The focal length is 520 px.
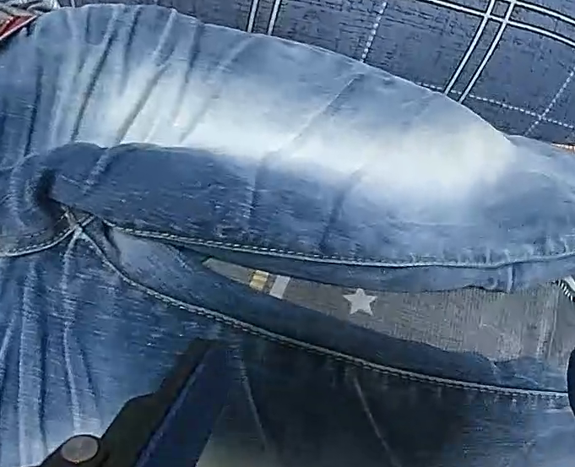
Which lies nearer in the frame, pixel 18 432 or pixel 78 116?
pixel 18 432

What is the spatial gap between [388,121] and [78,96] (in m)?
0.188

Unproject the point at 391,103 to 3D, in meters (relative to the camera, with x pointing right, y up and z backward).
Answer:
(0.067, 0.085, -0.330)

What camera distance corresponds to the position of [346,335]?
23.4cm

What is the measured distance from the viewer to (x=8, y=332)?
20.0cm

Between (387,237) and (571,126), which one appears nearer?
(387,237)

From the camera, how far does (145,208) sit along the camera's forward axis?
0.716 feet

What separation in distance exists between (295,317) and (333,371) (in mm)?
30

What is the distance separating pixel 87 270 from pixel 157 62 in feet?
0.418

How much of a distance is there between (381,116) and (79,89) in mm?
184

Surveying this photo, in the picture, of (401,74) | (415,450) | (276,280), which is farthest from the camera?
(401,74)

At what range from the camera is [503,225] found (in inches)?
10.96

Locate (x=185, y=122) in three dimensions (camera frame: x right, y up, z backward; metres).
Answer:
(-0.057, 0.059, -0.275)

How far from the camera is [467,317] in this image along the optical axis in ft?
0.838

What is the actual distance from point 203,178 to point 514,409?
184 mm

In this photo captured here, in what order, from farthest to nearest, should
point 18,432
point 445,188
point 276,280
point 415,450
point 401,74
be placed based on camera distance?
point 401,74
point 445,188
point 276,280
point 415,450
point 18,432

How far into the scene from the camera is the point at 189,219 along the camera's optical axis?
224 millimetres

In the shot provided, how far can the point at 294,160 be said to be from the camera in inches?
10.94

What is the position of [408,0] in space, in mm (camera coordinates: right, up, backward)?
(75, 154, -313)

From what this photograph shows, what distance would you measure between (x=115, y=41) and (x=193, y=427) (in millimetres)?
234

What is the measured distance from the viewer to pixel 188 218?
223 mm

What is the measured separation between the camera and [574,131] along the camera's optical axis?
1.237 ft

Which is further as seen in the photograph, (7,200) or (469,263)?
(469,263)
